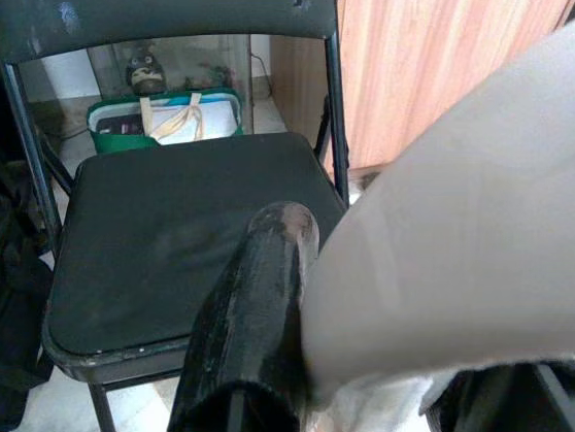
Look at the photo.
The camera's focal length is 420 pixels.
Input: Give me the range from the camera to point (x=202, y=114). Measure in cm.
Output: 111.9 cm
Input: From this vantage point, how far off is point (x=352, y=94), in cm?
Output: 95.7 cm
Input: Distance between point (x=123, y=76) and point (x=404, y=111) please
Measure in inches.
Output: 30.4 in
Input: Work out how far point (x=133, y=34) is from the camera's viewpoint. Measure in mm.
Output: 518 mm
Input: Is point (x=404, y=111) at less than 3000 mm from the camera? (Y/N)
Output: Y
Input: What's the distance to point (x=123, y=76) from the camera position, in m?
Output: 1.163 m
